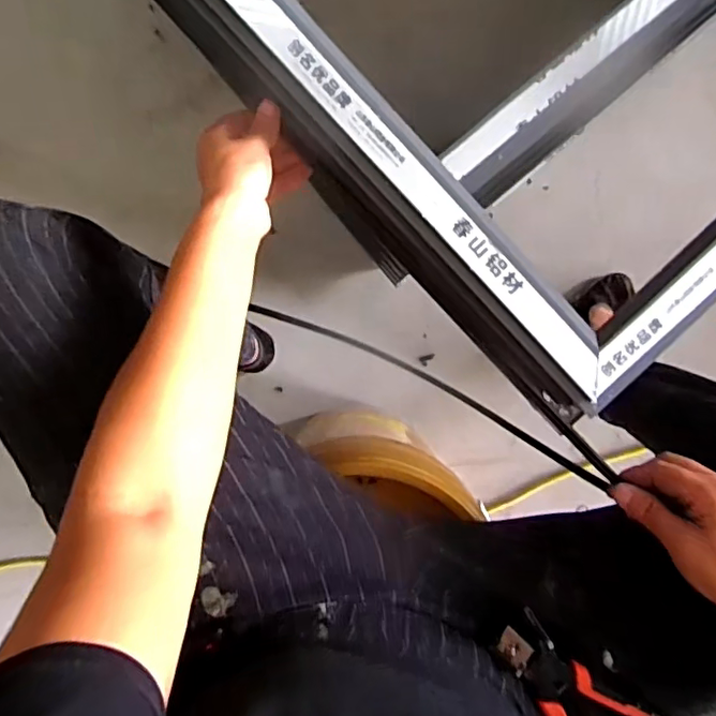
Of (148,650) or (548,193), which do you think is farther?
(548,193)

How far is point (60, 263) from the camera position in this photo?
1.526 ft

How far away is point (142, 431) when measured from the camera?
15.25 inches

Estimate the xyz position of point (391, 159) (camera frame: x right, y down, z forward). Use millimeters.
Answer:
(26, -149, 454)

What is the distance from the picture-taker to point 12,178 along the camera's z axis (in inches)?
37.31

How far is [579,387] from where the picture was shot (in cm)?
48.1

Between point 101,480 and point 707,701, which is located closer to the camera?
point 101,480

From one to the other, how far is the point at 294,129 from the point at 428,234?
0.15 metres

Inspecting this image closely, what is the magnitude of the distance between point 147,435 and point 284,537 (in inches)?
5.47

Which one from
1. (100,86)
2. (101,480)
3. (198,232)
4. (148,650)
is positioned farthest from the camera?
(100,86)

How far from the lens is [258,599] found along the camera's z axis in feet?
1.48

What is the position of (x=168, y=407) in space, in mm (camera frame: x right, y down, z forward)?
(-120, 31, 401)

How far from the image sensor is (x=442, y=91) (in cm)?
92.3

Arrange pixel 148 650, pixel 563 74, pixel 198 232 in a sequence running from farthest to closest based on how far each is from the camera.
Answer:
pixel 563 74 → pixel 198 232 → pixel 148 650

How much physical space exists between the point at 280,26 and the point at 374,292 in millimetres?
535

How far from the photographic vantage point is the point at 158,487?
38.0cm

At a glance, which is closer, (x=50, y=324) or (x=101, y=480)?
(x=101, y=480)

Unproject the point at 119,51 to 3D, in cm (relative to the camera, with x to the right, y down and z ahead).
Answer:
(-33.7, -43.4, 87.1)

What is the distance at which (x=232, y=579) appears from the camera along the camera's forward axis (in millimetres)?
456

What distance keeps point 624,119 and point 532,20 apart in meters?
0.21

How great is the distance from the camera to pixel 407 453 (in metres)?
0.64

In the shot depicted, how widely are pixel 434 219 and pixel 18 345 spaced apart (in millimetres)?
313

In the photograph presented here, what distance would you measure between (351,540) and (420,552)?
58 mm
